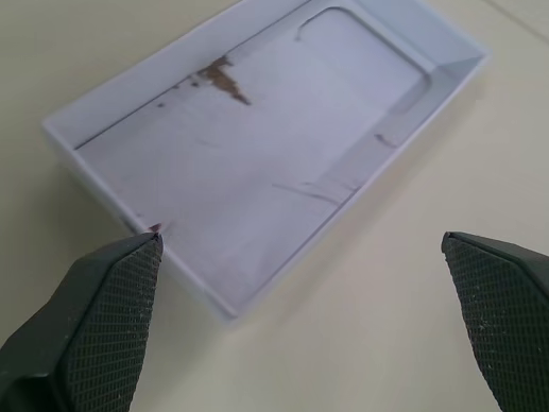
Am I right that the spot at pixel (255, 395) is closer to the camera than the spot at pixel (122, 81), or not?
Answer: Yes.
